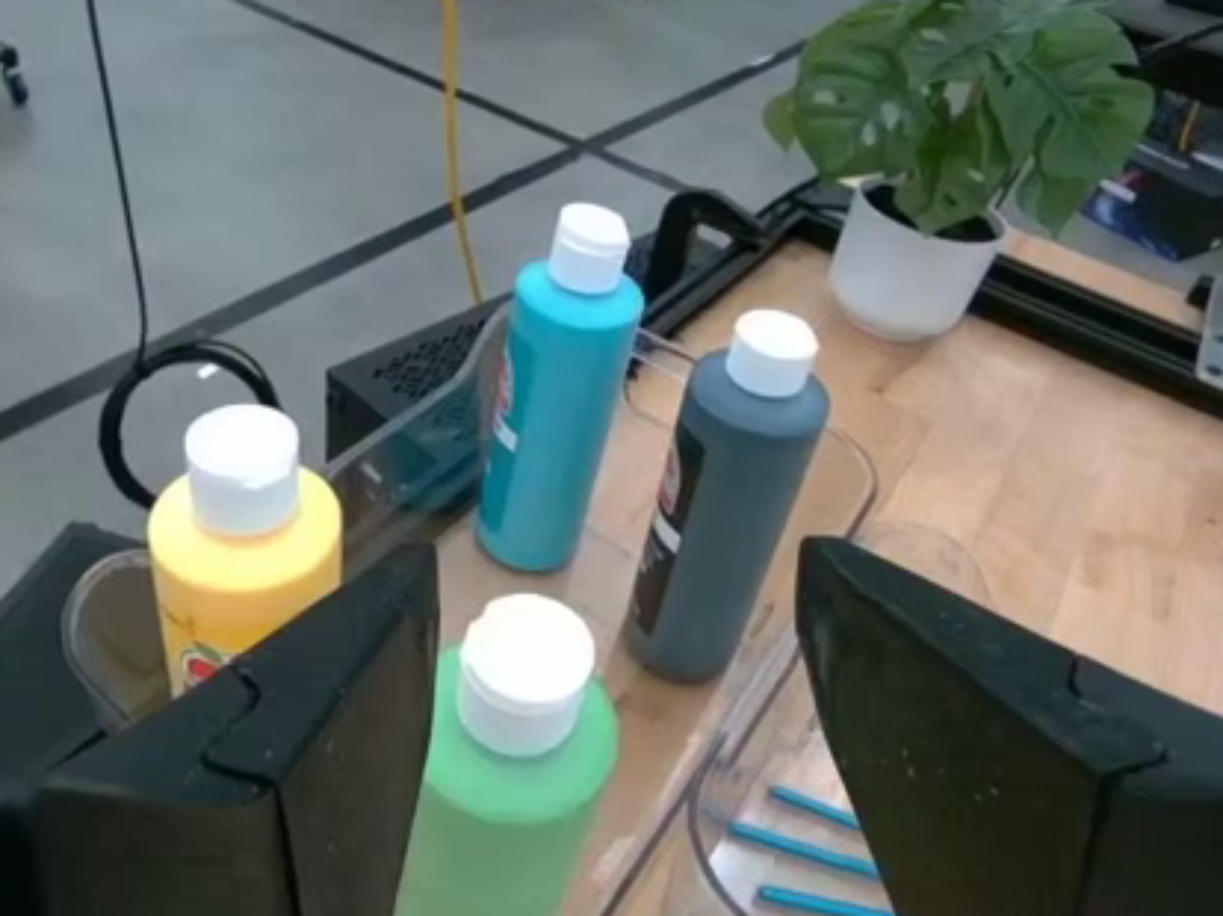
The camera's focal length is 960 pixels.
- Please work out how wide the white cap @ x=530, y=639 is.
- 2.6 cm
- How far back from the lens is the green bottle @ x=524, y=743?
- 20.1 cm
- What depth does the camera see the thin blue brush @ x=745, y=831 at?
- 35.5 cm
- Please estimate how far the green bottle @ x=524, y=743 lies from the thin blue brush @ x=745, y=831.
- 19.6 cm
